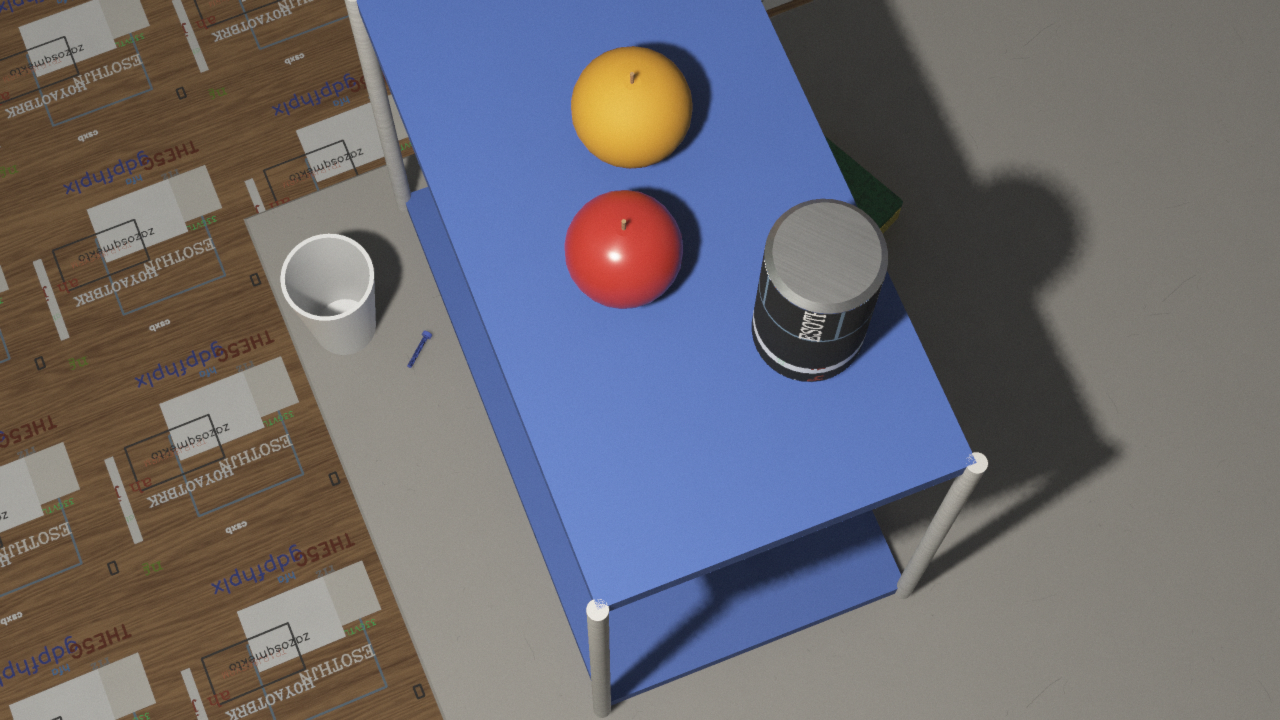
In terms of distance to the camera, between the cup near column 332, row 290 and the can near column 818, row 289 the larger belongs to the cup.
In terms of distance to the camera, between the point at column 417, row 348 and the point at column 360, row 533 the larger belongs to the point at column 360, row 533.
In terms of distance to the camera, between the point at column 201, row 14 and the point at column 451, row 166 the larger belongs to the point at column 201, row 14.
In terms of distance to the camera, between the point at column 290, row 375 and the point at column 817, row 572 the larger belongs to the point at column 290, row 375.
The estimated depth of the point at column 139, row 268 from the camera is 8.0 feet.
